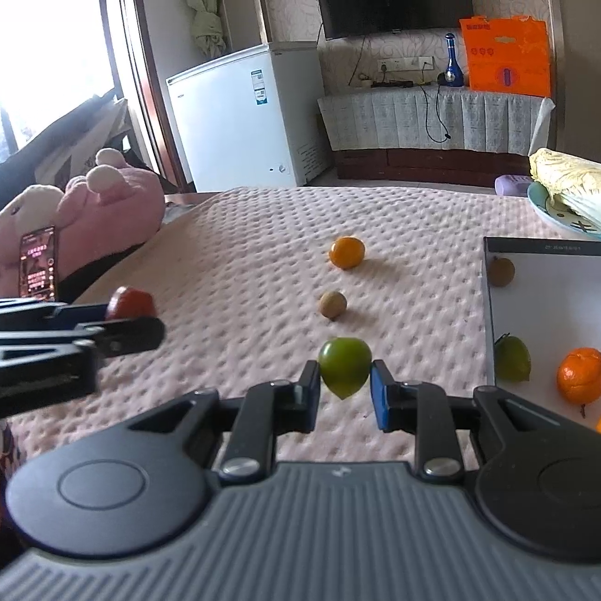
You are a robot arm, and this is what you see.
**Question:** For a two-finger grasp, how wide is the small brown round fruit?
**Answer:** 1.0 in

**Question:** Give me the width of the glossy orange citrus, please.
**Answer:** 1.4 in

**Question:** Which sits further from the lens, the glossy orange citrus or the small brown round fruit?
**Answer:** the glossy orange citrus

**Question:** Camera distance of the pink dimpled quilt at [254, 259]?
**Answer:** 16.0 in

